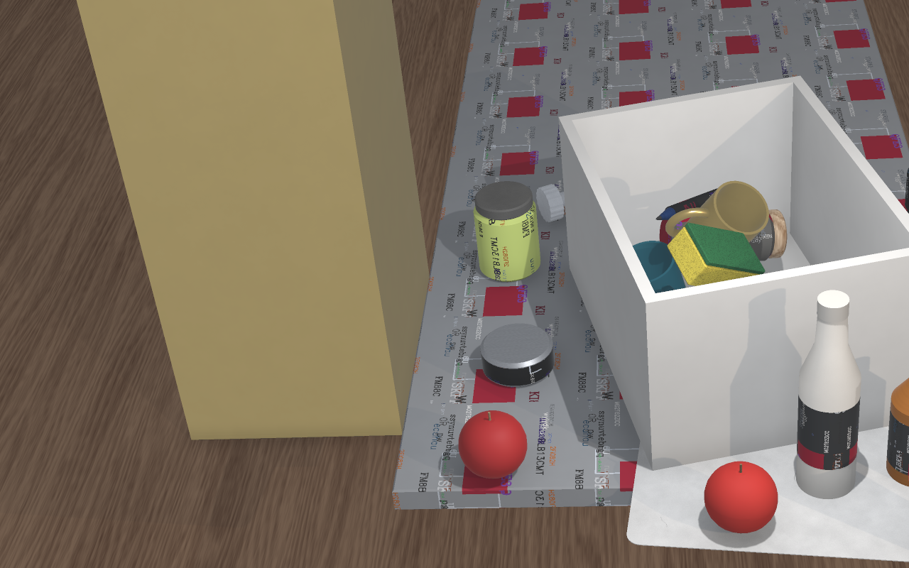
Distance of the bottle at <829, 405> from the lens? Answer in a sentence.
From the viewpoint of this photo, the bottle at <829, 405> is 152 centimetres away.
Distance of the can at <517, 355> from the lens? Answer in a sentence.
From the viewpoint of this photo, the can at <517, 355> is 178 centimetres away.
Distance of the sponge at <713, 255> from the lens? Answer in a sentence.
From the viewpoint of this photo, the sponge at <713, 255> is 160 centimetres away.
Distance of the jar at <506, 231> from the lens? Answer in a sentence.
From the viewpoint of this photo, the jar at <506, 231> is 192 centimetres away.
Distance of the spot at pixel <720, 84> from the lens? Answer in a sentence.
From the viewpoint of this photo, the spot at pixel <720, 84> is 234 centimetres away.
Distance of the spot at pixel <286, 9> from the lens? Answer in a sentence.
From the viewpoint of this photo, the spot at pixel <286, 9> is 251 centimetres away.
